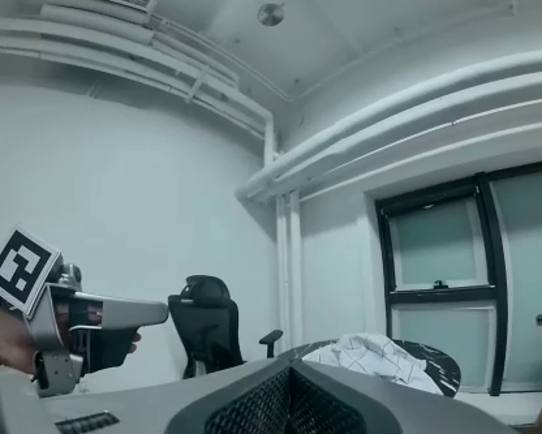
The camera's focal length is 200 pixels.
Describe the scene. A plain room with pale walls has white pipes running along the walls and ceiling, and a dark-framed window on the right. A black office chair stands near a dark round table with a white, dark-lined cloth on it. On the left, a hand is by a grey device with a black-and-white square marker, and dark gripper parts show at the bottom.
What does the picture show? It shows a pale room with a black office chair, a cloth on a round table, exposed pipes and a hand by a grey device with a square marker.
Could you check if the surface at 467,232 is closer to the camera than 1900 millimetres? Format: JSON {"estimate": true}
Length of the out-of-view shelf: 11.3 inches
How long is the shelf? The shelf is 11.3 inches long.
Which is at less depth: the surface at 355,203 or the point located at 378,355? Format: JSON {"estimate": "point located at 378,355"}
